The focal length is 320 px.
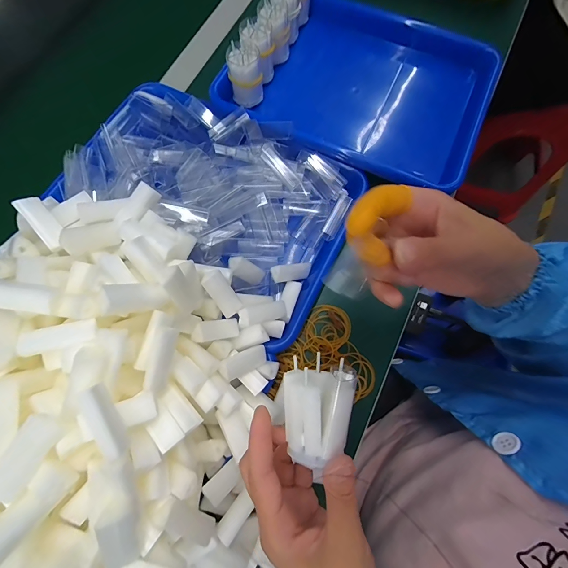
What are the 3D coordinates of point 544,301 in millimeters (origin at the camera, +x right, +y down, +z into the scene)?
(212, 14, 257)

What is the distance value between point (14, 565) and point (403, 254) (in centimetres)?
28.1

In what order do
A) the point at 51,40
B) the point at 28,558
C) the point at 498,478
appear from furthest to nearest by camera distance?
the point at 51,40
the point at 498,478
the point at 28,558

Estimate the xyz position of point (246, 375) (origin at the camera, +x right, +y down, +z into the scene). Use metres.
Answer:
(-0.035, 0.085, 0.293)

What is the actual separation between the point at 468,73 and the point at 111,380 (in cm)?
59.2

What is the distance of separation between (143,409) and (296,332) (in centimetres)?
16.0

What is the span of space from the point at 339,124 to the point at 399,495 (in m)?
0.591

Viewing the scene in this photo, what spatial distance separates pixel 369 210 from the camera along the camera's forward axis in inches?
7.36

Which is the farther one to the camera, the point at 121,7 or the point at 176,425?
the point at 121,7

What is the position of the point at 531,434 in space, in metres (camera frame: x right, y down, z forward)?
(0.196, 0.119, 0.251)

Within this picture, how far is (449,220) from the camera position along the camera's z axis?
21.4 cm

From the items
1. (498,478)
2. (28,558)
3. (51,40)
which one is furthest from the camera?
(51,40)

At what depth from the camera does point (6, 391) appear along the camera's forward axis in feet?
0.656

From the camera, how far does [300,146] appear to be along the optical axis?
387 millimetres

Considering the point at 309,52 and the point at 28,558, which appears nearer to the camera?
the point at 28,558

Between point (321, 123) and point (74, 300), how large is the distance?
0.549 metres

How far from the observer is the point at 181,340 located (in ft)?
0.891

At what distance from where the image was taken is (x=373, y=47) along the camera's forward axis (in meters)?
0.489

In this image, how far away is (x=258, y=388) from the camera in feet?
0.948

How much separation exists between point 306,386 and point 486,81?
49.2cm

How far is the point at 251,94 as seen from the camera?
415 mm

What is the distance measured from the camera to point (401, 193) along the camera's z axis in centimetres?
20.7

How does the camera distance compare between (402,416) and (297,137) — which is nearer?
(297,137)
